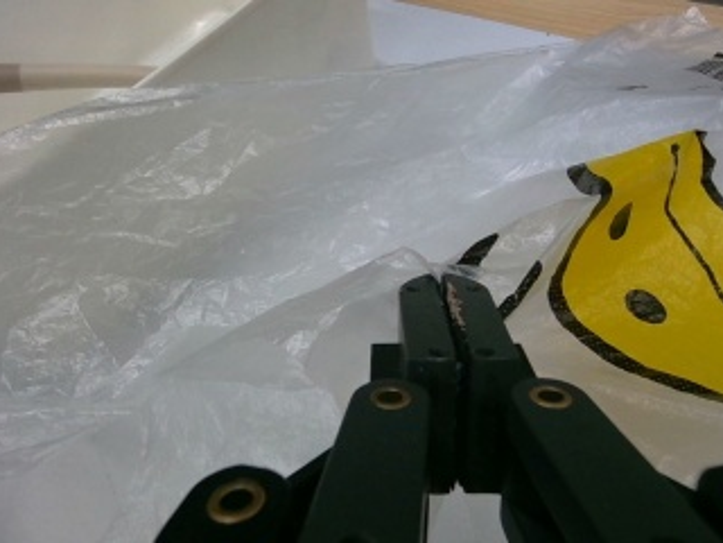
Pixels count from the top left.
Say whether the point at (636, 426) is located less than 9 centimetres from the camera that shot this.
Nope.
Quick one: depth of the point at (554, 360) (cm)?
~18.5 centimetres.
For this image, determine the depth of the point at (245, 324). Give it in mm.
~222 millimetres.
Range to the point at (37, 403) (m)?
~0.222 metres.
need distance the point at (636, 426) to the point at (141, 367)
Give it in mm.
~205 millimetres.
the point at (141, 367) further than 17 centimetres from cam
Yep.
